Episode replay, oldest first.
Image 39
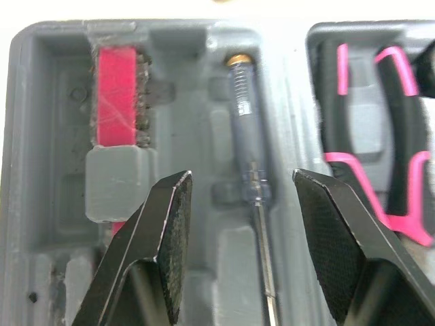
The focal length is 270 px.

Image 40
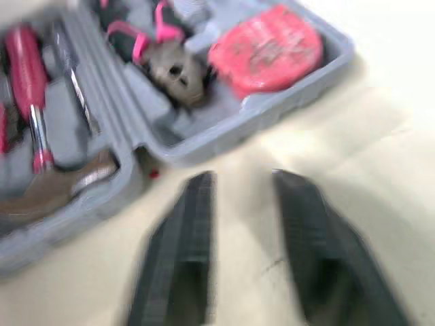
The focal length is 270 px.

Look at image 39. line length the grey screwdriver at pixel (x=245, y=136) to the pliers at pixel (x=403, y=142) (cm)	8
